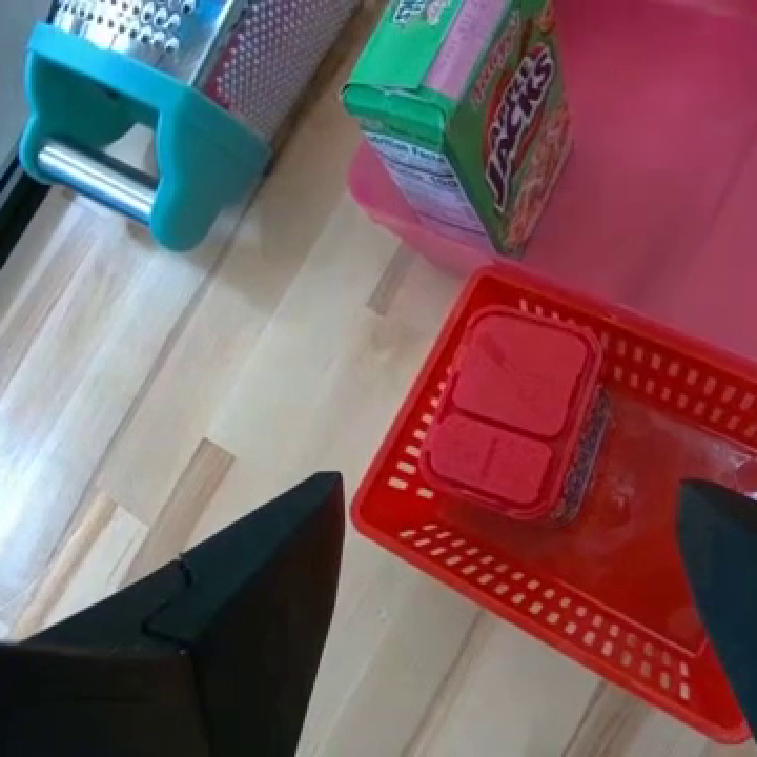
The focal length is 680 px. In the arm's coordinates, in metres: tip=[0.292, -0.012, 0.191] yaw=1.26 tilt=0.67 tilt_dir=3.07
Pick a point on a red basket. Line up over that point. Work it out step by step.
Red basket: at (581, 581)
Going straight down, the gripper lands at: (559, 561)
Error right in the picture: about 0.009 m
Error up in the picture: about -0.008 m
Picture right, in the arm's axes = (cos(yaw), sin(yaw)) = (cos(1.26), sin(1.26)) = (0.306, 0.952)
Picture up, in the arm's axes = (-sin(yaw), cos(yaw)) = (-0.952, 0.306)
Move = error right * picture right + error up * picture up = 0.009 * (0.306, 0.952) + (-0.008) * (-0.952, 0.306) = (0.010, 0.006) m
Target = tip + move = (0.292, -0.012) + (0.010, 0.006) = (0.302, -0.006) m
Length of the move = sqrt(0.010^2 + 0.006^2) = 0.012 m
Lined up before moving (within 0.02 m)? 0.012 < 0.02, so yes
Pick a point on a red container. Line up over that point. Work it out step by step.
Red container: at (507, 430)
Going straight down, the gripper lands at: (559, 561)
Error right in the picture: about -0.011 m
Error up in the picture: about 0.037 m
Picture right, in the arm's axes = (cos(yaw), sin(yaw)) = (cos(1.26), sin(1.26)) = (0.306, 0.952)
Picture up, in the arm's axes = (-sin(yaw), cos(yaw)) = (-0.952, 0.306)
Move = error right * picture right + error up * picture up = -0.011 * (0.306, 0.952) + 0.037 * (-0.952, 0.306) = (-0.039, 0.001) m
Target = tip + move = (0.292, -0.012) + (-0.039, 0.001) = (0.253, -0.011) m
Length of the move = sqrt((-0.039)^2 + 0.001^2) = 0.039 m
Lined up before moving (within 0.02 m)? 0.039 >= 0.02, so no
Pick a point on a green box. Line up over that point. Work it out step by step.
Green box: at (455, 87)
Going straight down, the gripper lands at: (559, 561)
Error right in the picture: about -0.020 m
Error up in the picture: about 0.137 m
Picture right, in the arm's axes = (cos(yaw), sin(yaw)) = (cos(1.26), sin(1.26)) = (0.306, 0.952)
Picture up, in the arm's axes = (-sin(yaw), cos(yaw)) = (-0.952, 0.306)
Move = error right * picture right + error up * picture up = -0.020 * (0.306, 0.952) + 0.137 * (-0.952, 0.306) = (-0.137, 0.023) m
Target = tip + move = (0.292, -0.012) + (-0.137, 0.023) = (0.155, 0.011) m
Length of the move = sqrt((-0.137)^2 + 0.023^2) = 0.139 m
Lined up before moving (within 0.02 m)? 0.139 >= 0.02, so no
